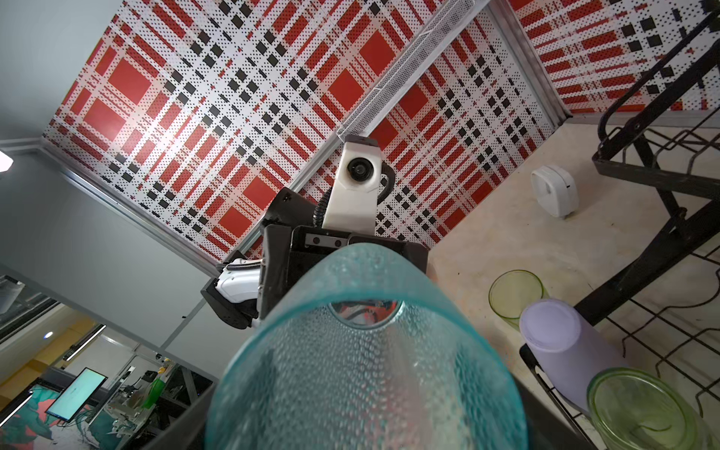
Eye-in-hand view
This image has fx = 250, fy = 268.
What's the camera depth reading for the spot at (395, 152)?
(A) 29.2 inches
(B) 19.4 inches
Answer: (A) 29.2 inches
What's the camera depth reading for the spot at (564, 36)?
(A) 11.7 inches
(B) 22.7 inches
(C) 44.0 inches
Answer: (B) 22.7 inches
Which object has the greater depth, the spot at (302, 212) or the spot at (84, 290)?
(A) the spot at (84, 290)
(B) the spot at (302, 212)
Answer: (A) the spot at (84, 290)
